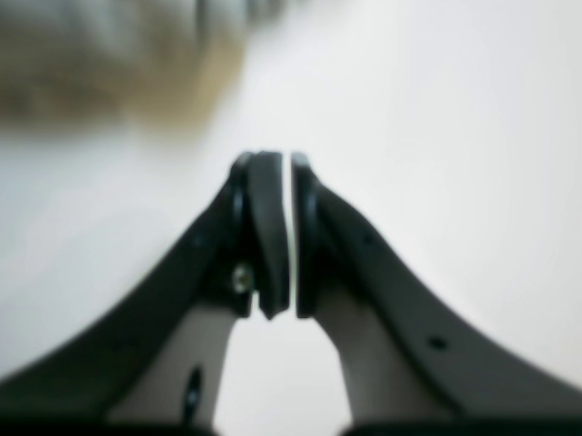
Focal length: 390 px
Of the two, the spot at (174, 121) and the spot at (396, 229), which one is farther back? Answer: The spot at (396, 229).
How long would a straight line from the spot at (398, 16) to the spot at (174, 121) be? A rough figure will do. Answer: ~115 mm.
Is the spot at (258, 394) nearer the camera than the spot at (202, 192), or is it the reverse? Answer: The spot at (202, 192).
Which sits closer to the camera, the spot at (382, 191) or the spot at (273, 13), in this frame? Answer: The spot at (273, 13).
